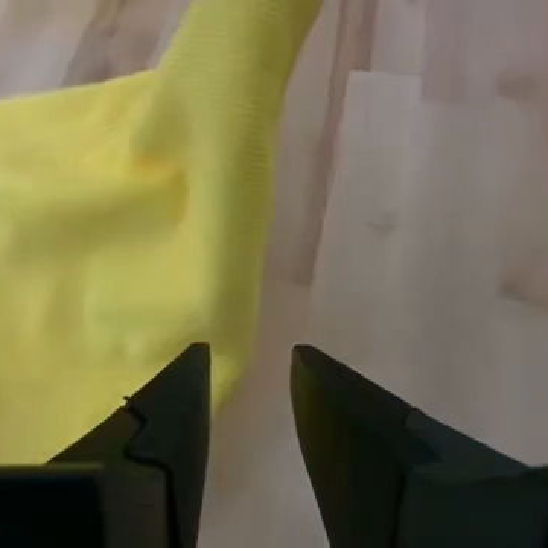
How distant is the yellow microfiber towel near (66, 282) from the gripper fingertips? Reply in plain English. 5.3 inches from the fingertips.
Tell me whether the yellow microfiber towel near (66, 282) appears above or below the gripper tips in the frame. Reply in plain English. In the frame, the yellow microfiber towel near (66, 282) is above the gripper tips.
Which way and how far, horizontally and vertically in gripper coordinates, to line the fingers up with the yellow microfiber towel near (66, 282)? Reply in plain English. The gripper should go 2.9 inches to the left and 0.9 inches down.
